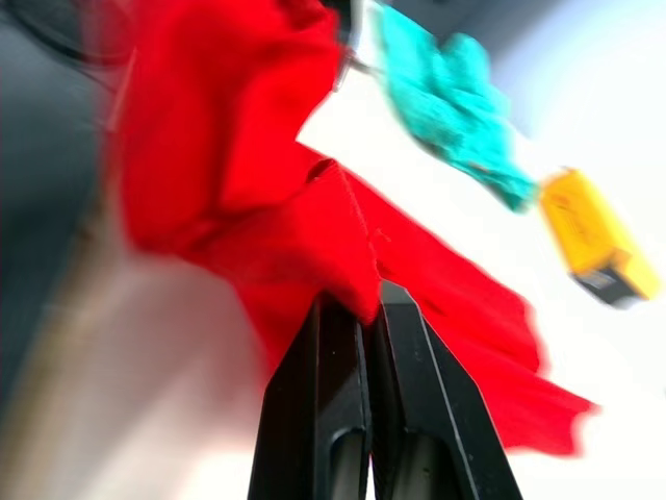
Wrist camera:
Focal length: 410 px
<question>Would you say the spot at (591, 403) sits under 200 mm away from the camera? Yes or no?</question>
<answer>No</answer>
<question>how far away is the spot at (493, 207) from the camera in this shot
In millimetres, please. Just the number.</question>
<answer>506</answer>
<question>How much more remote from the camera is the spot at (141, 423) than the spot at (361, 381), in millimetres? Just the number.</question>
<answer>83</answer>
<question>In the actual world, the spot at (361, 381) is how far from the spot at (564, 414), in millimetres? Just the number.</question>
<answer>337</answer>
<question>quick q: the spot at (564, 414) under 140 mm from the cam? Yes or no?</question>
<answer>No</answer>
